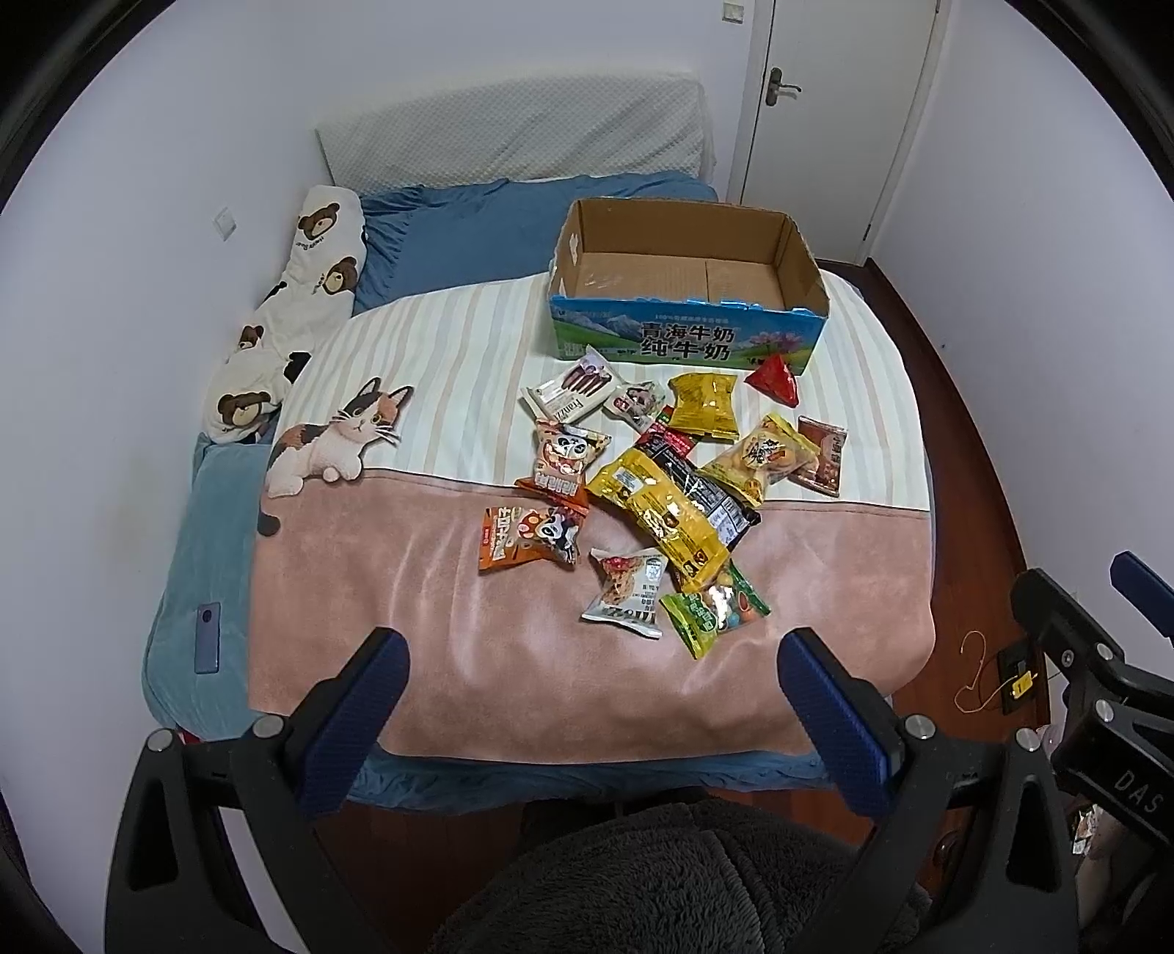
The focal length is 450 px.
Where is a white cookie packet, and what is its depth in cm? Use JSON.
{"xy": [623, 594], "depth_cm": 39.5}
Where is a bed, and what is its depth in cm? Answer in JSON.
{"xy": [513, 660], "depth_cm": 39.1}
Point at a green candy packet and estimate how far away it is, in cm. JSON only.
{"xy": [716, 605], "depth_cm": 39.4}
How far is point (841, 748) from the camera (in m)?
0.086
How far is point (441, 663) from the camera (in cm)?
39.7
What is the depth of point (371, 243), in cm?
119.9
